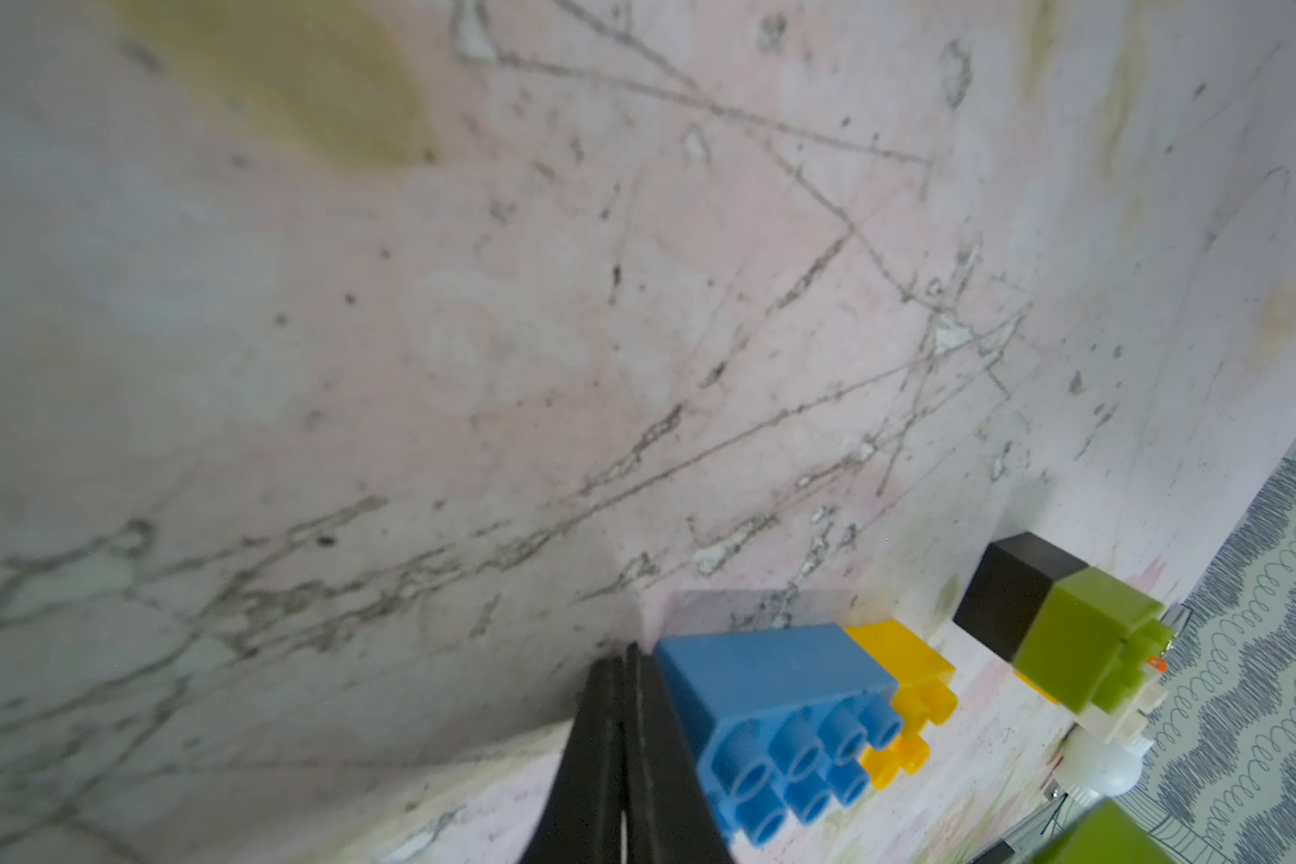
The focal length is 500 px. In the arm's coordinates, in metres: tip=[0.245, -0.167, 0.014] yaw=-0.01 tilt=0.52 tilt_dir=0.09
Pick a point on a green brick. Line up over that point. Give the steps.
Green brick: at (1094, 635)
Spot straight below the gripper: (618, 678)
Gap right in the image: about 0.139 m
Gap up in the image: about -0.032 m, ignoring height (the point only appears above the landing spot because of the viewpoint)
Image right, in the arm's axes = (cos(yaw), sin(yaw)) = (cos(-0.01), sin(-0.01)) = (1.000, -0.010)
Image up, in the arm's axes = (-sin(yaw), cos(yaw)) = (0.010, 1.000)
Move = gap right * image right + gap up * image up = 0.139 * (1.000, -0.010) + (-0.032) * (0.010, 1.000) = (0.139, -0.033) m
Goal = tip + move = (0.245, -0.167) + (0.139, -0.033) = (0.384, -0.200) m
Length of the move = sqrt(0.139^2 + (-0.033)^2) = 0.143 m
Lined up before the move (within 0.02 m)? 0.143 >= 0.02, so no
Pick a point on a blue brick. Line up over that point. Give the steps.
Blue brick: at (781, 697)
Spot straight below the gripper: (618, 678)
Gap right in the image: about 0.025 m
Gap up in the image: about 0.000 m
Image right, in the arm's axes = (cos(yaw), sin(yaw)) = (cos(-0.01), sin(-0.01)) = (1.000, -0.010)
Image up, in the arm's axes = (-sin(yaw), cos(yaw)) = (0.010, 1.000)
Move = gap right * image right + gap up * image up = 0.025 * (1.000, -0.010) + 0.000 * (0.010, 1.000) = (0.025, 0.000) m
Goal = tip + move = (0.245, -0.167) + (0.025, 0.000) = (0.270, -0.167) m
Length of the move = sqrt(0.025^2 + 0.000^2) = 0.025 m
Lined up before the move (within 0.02 m)? 0.025 >= 0.02, so no
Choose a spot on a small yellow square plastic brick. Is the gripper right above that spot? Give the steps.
Small yellow square plastic brick: at (920, 669)
Spot straight below the gripper: (618, 678)
Gap right in the image: about 0.081 m
Gap up in the image: about -0.028 m
Image right, in the arm's axes = (cos(yaw), sin(yaw)) = (cos(-0.01), sin(-0.01)) = (1.000, -0.010)
Image up, in the arm's axes = (-sin(yaw), cos(yaw)) = (0.010, 1.000)
Move = gap right * image right + gap up * image up = 0.081 * (1.000, -0.010) + (-0.028) * (0.010, 1.000) = (0.081, -0.029) m
Goal = tip + move = (0.245, -0.167) + (0.081, -0.029) = (0.326, -0.196) m
Length of the move = sqrt(0.081^2 + (-0.029)^2) = 0.086 m
Lined up (within 0.02 m)? 0.086 >= 0.02, so no
